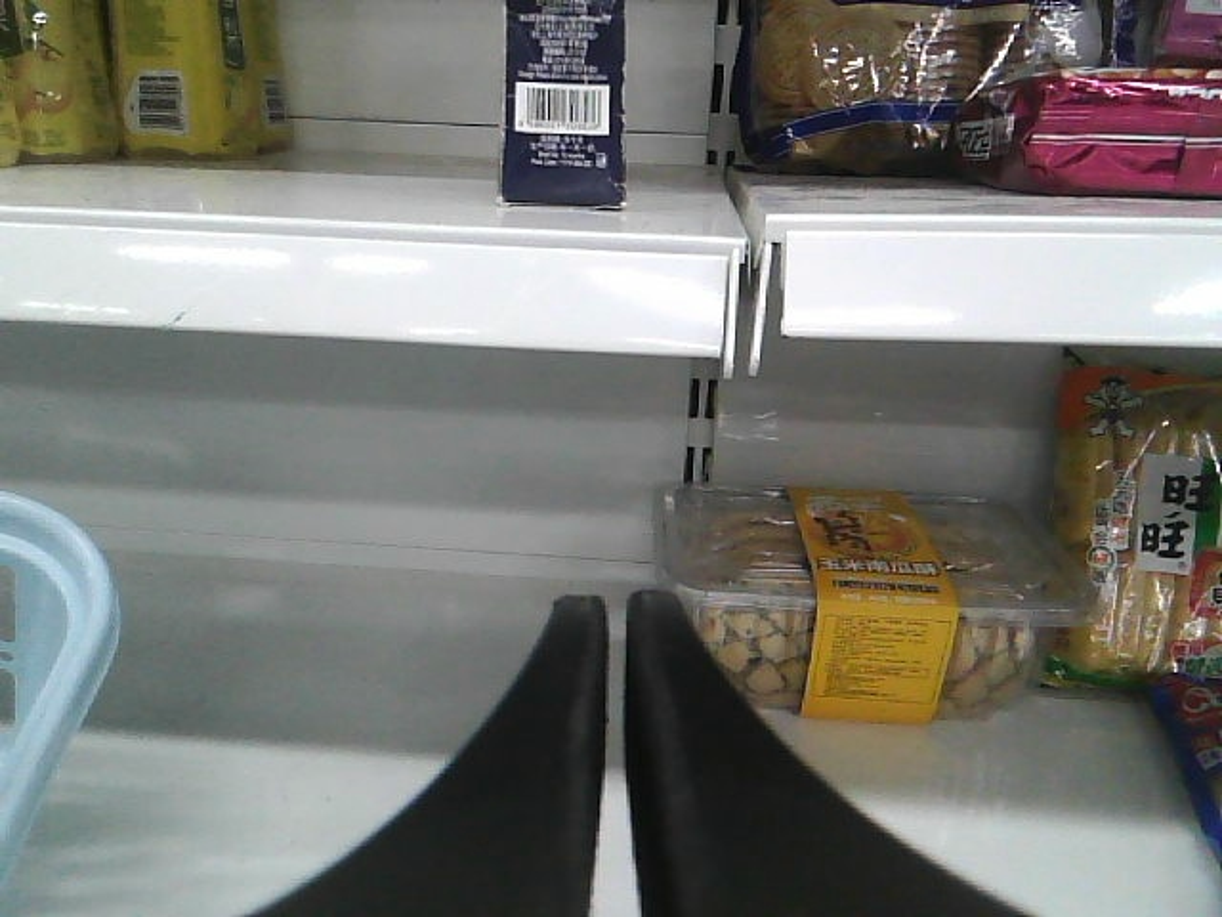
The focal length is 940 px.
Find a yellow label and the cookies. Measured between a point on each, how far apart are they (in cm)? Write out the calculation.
Yellow label: at (860, 600), depth ≈ 49.3 cm
Cookies: at (860, 81), depth ≈ 46.5 cm
Difference across the image ≈ 26.0 cm
Depth difference = 49.3 - 46.5 = 2.8 cm
Distance = √(difference across the image² + depth difference²) = √(26.0² + 2.8²) = 26.2 cm
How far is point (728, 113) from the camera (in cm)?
58.1
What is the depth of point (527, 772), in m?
0.076
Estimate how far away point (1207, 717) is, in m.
0.511
